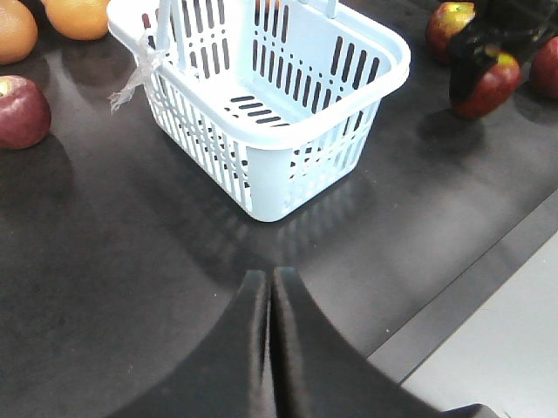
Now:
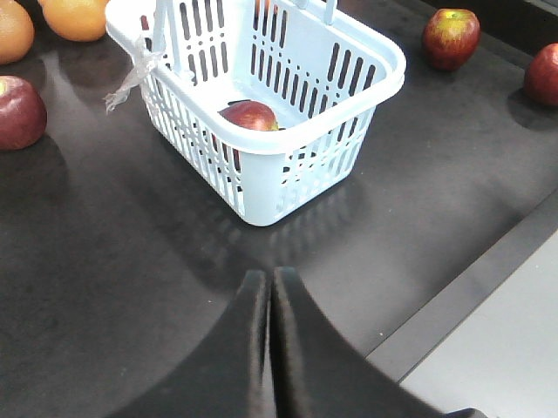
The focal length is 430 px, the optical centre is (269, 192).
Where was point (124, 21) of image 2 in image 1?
[126, 19]
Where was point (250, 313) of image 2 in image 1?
on the gripper
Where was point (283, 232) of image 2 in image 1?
[290, 228]
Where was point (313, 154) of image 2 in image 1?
[319, 149]
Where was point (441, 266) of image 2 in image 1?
[448, 261]
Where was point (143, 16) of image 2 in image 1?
[144, 15]
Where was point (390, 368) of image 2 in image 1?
[397, 364]
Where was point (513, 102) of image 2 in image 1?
[520, 95]
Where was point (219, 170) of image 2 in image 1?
[225, 166]
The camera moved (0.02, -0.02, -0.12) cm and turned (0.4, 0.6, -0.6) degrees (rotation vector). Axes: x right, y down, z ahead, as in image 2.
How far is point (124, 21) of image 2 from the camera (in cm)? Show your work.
In image 1: (126, 19)
Lens distortion: small
Corrected for the turn = (126, 19) rotated by (-0.4, -0.6, 0.6) degrees = (123, 20)
Disparity in x = 123 − 124 = -1 px, too small to triangulate
Depth ≈ 42.0 cm
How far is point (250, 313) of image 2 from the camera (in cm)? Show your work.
In image 1: it moves with the camera, so can't triangulate
Depth ≈ 9.0 cm
